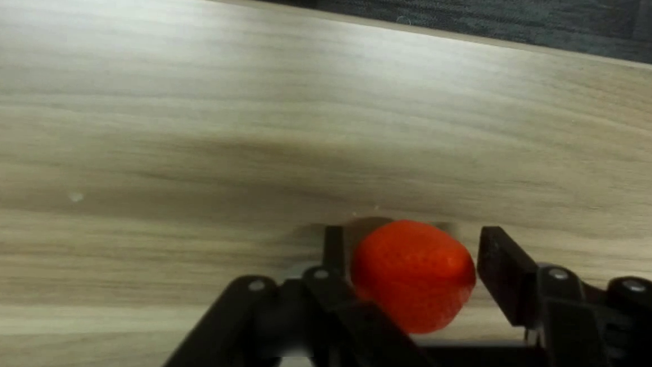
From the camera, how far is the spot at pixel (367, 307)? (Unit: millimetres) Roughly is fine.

Its depth is about 99 millimeters.

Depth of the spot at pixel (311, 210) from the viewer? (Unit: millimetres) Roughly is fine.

169 millimeters or so.

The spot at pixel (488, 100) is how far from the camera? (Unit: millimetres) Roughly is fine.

Estimated at 173 millimeters.

